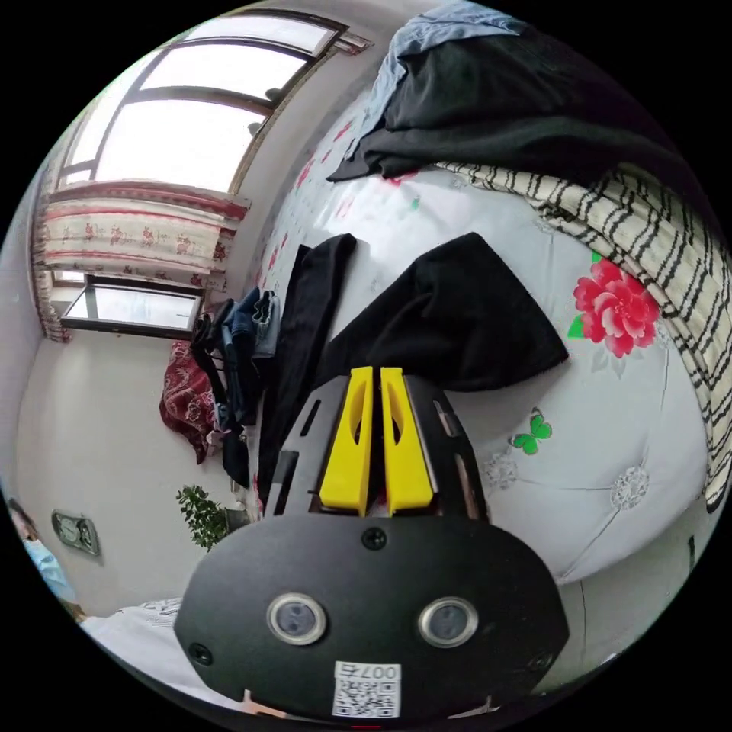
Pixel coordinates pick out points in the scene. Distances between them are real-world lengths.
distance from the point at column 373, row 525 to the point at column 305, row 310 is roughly 0.524 meters
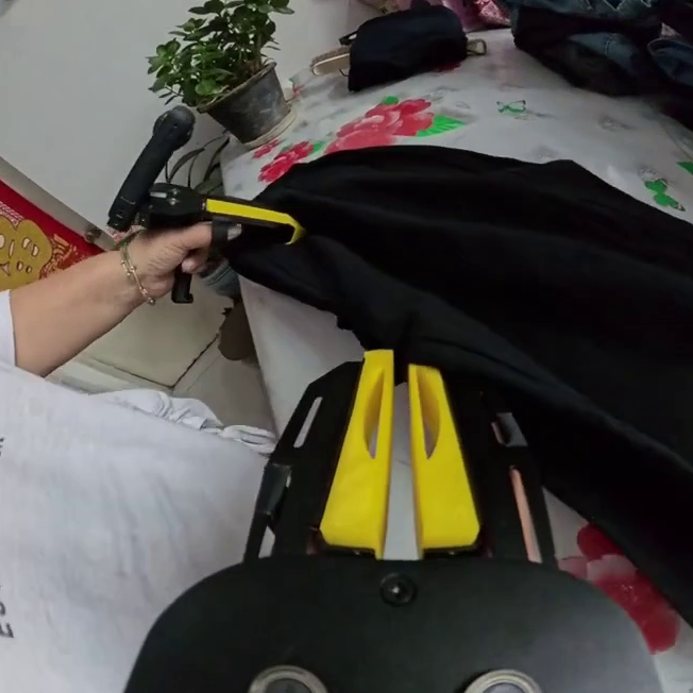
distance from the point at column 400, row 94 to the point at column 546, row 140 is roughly 0.353 meters
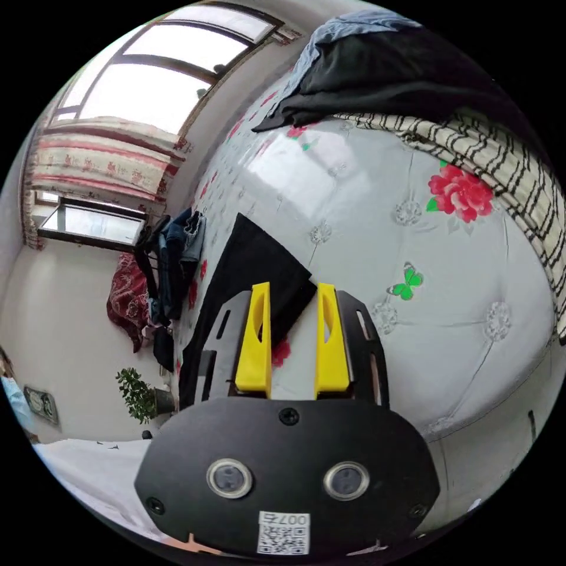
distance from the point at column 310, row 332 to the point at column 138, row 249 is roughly 0.720 meters
